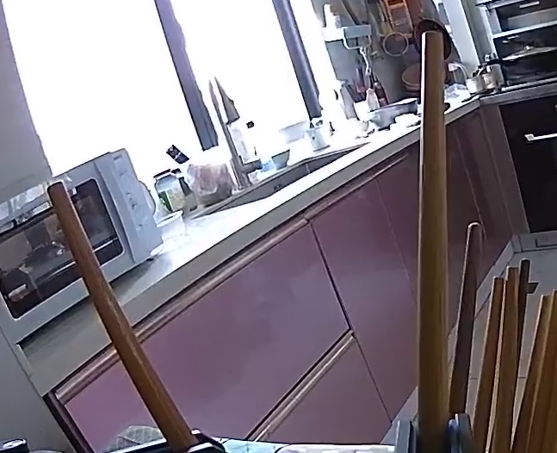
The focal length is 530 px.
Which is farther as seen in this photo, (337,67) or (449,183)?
(337,67)

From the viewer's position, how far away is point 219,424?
964 mm

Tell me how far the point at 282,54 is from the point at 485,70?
3.316ft

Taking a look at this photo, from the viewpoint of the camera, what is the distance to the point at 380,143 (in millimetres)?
1642

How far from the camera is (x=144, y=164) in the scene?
1756 millimetres

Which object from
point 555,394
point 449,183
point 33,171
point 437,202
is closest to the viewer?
point 437,202

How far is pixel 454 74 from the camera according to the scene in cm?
258.8

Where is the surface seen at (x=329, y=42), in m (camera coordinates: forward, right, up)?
(2.382, 0.197, 0.863)

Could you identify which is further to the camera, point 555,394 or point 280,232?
point 280,232

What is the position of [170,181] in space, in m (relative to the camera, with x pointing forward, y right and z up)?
(1.656, -0.348, 0.147)

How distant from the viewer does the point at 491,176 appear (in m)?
2.252

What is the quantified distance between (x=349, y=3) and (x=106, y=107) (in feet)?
4.660

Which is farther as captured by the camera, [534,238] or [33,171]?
[534,238]

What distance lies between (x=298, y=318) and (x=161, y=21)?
130.4cm

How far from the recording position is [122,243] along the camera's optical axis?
3.495 ft

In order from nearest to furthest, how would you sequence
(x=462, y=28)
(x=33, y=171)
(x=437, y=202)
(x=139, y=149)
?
1. (x=437, y=202)
2. (x=33, y=171)
3. (x=139, y=149)
4. (x=462, y=28)

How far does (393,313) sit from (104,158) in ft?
3.017

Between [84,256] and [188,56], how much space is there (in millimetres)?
2004

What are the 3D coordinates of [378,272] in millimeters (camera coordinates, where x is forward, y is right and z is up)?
(1468, 281, -130)

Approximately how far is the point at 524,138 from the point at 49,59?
1.918 metres

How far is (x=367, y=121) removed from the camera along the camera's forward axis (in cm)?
211.6

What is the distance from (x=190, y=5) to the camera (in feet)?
6.631

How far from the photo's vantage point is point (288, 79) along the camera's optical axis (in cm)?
245.0
